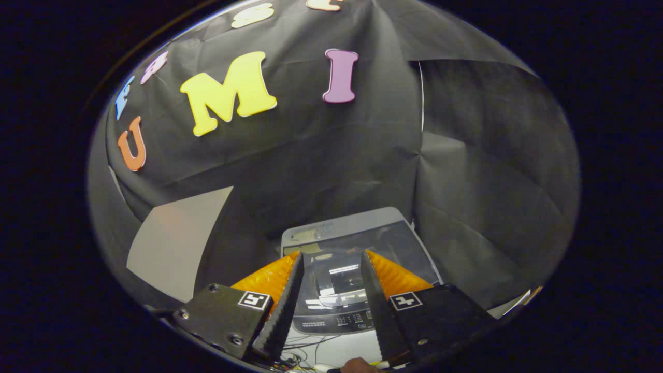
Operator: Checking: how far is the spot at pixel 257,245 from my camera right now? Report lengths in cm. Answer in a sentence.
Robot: The camera sees the spot at pixel 257,245 at a depth of 37.6cm.
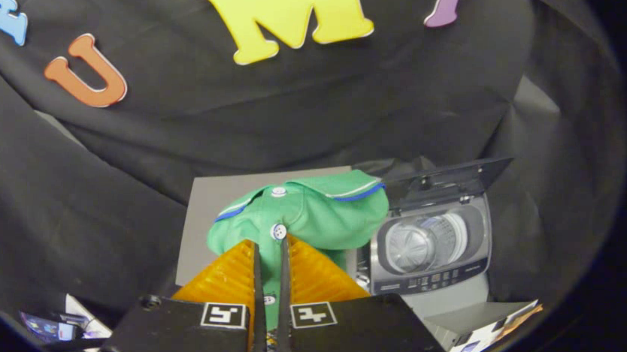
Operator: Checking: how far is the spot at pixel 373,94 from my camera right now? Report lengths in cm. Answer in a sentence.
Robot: The camera sees the spot at pixel 373,94 at a depth of 79.3cm.
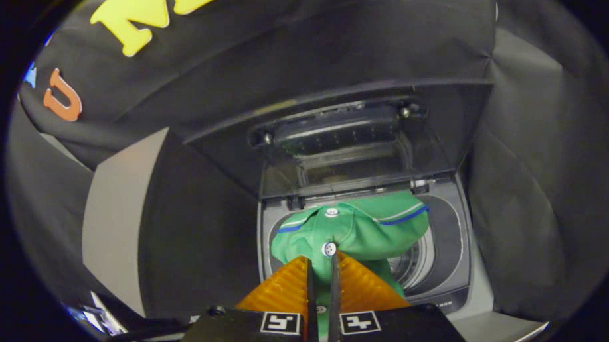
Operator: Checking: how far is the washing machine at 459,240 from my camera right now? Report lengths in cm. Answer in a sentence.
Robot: The camera sees the washing machine at 459,240 at a depth of 25.9cm.
